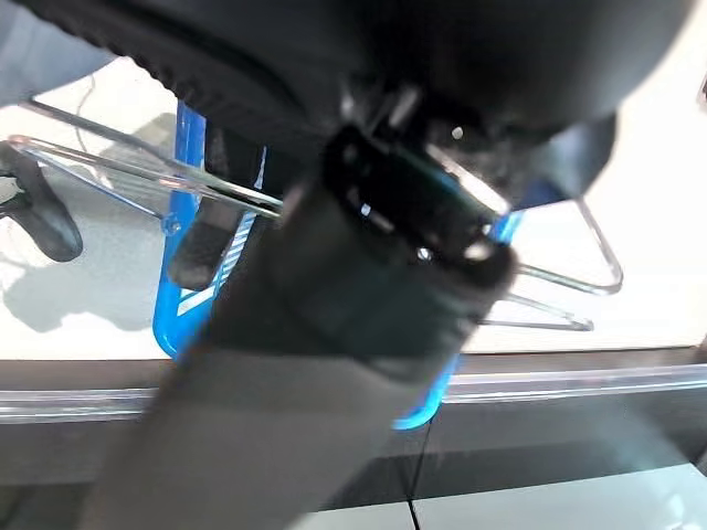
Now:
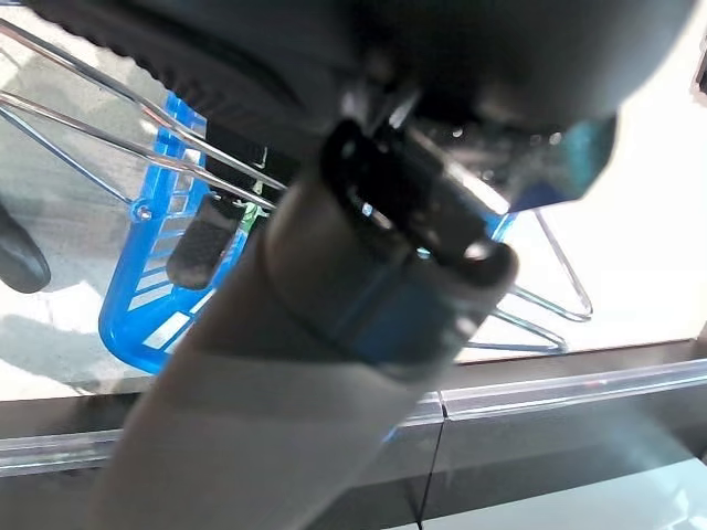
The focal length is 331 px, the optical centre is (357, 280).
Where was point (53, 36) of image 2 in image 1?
hidden
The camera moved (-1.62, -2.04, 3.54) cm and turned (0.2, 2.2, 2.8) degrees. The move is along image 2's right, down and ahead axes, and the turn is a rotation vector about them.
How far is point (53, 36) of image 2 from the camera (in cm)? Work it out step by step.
Same point in image 1: hidden, so can't triangulate
Depth ≈ 35.2 cm
